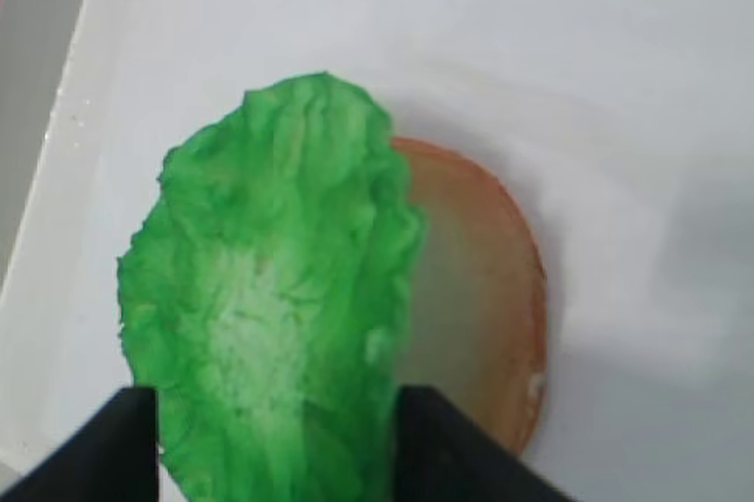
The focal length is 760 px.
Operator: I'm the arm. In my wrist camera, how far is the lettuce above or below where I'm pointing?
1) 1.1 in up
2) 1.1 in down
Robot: 1)
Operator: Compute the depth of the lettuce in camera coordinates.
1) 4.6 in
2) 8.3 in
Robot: 1)
